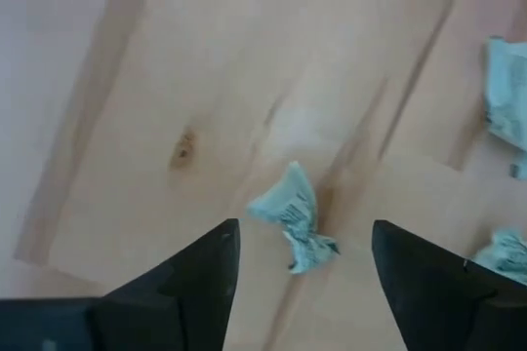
As seen from the camera, a string stretched from the gripper to the dark knot at x=183, y=149 would run in which direction, right or left?
Answer:
Left
Calling sorted(objects, key=lambda o: o.y) on pixel coordinates with y pointing down, which is last, the packet at x=296, y=216 or the dark knot at x=183, y=149?
Answer:
The packet
From the camera's view, would pushing the dark knot at x=183, y=149 on its left side make it slide toward the packet at x=296, y=216?
Answer:
Yes
A horizontal line sweeps up the photo from the bottom edge. Which of the packet at x=296, y=216 or the dark knot at x=183, y=149 does it touch first?
Answer:
The packet
